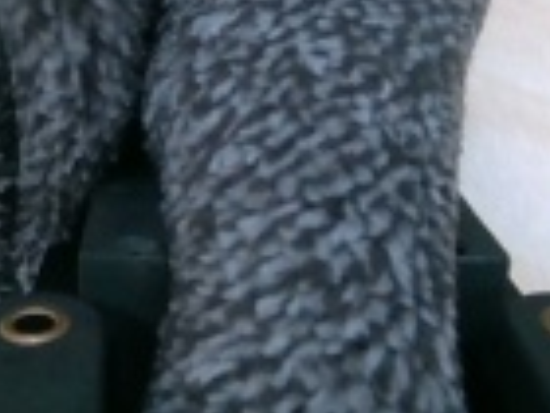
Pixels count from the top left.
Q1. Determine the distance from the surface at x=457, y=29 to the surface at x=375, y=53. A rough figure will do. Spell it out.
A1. one centimetre

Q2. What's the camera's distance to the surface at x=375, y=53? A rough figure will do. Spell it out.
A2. eight centimetres

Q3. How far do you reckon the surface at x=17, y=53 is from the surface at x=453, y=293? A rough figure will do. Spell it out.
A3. five centimetres

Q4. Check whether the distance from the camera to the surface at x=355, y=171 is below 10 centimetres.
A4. yes

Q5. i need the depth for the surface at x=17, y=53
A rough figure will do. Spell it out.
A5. eight centimetres

